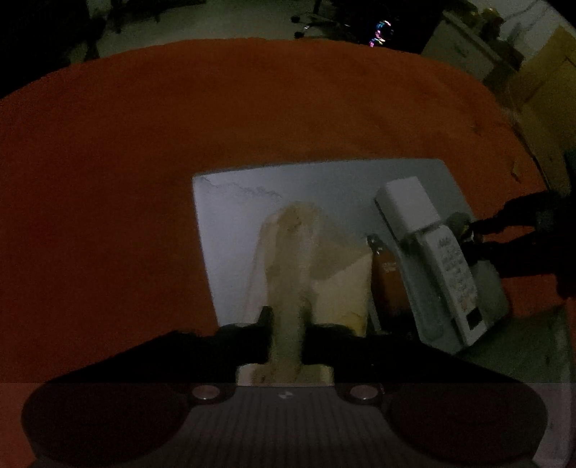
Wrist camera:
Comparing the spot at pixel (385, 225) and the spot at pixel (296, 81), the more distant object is the spot at pixel (296, 81).
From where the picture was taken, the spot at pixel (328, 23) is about 1.29 m away.
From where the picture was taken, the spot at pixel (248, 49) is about 0.40 m away.
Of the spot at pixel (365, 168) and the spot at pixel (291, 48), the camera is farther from the spot at pixel (291, 48).
